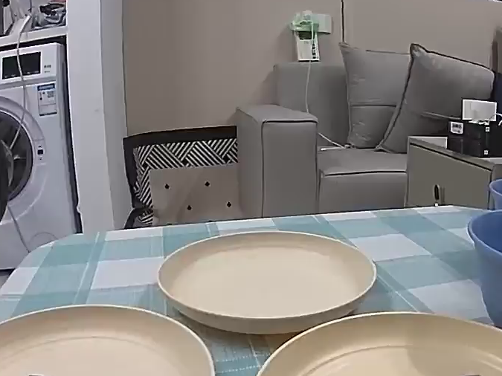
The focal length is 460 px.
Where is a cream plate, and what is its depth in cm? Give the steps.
Position in the image: (272, 280)
Opposite edges: (158, 282), (374, 282)
Apparent span = 374 − 158 = 216 px
True span ≈ 19.2 cm
Distance from the camera = focal length × true span ÷ apparent span = 460 × 19.2 ÷ 216 = 40.9 cm
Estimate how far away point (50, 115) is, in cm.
144.2
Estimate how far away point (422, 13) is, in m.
2.01
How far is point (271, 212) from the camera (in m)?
1.46
